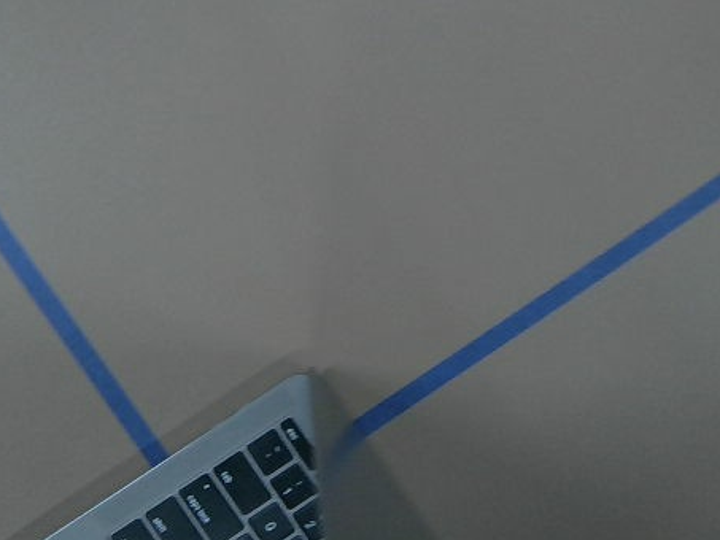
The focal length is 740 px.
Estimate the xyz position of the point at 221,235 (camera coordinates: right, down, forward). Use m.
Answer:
(-0.063, -0.016, 0.335)

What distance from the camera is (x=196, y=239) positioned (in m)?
0.334

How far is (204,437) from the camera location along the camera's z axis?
327 millimetres

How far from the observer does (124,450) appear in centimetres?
33.6

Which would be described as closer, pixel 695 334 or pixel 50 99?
pixel 50 99

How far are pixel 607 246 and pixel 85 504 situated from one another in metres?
0.268

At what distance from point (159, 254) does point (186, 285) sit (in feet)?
0.060

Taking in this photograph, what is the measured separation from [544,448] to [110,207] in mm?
231

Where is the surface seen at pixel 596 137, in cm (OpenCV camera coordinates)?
(11.0, -6.2, 34.4)

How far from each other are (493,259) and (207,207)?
0.134 metres

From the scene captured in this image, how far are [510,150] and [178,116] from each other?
6.02 inches

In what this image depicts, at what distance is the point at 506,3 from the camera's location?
1.103 ft

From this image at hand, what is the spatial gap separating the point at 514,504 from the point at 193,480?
15.0cm

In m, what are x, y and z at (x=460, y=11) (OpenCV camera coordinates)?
(0.046, -0.118, 0.335)

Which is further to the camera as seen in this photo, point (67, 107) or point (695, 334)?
point (695, 334)

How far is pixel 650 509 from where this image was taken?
36.1 centimetres

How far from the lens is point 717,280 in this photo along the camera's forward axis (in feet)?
1.161

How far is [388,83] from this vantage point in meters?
0.336

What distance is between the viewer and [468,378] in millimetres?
350

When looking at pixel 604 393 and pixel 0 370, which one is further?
pixel 604 393

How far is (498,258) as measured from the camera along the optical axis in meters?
0.345
